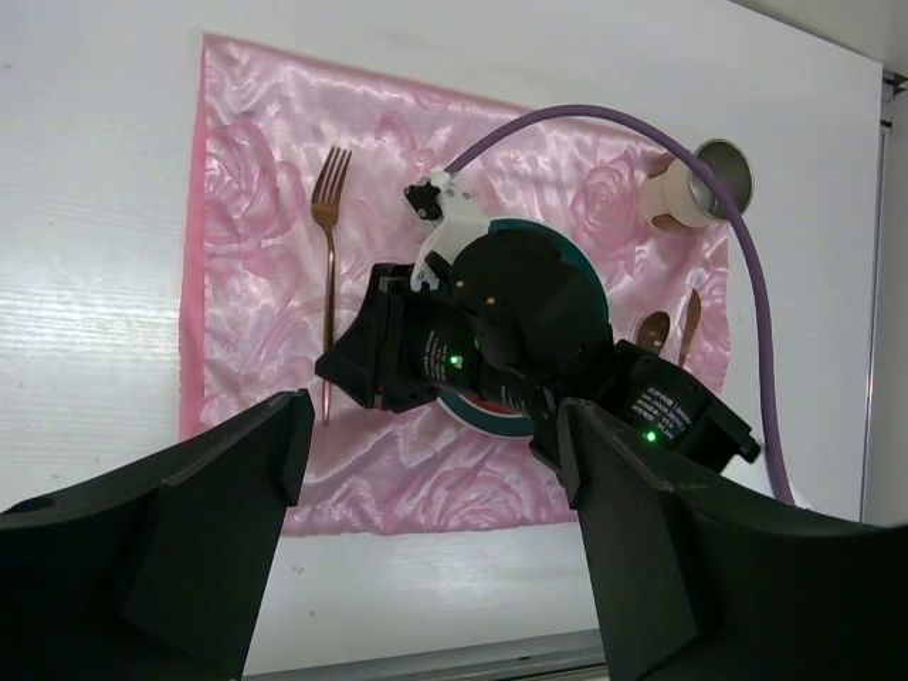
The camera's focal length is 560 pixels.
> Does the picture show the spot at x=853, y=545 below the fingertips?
Yes
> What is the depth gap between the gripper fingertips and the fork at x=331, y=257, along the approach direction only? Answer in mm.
Roughly 265 millimeters
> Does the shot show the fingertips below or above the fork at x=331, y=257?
Below
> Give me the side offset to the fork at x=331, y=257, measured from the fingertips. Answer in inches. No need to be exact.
Left: 4 inches
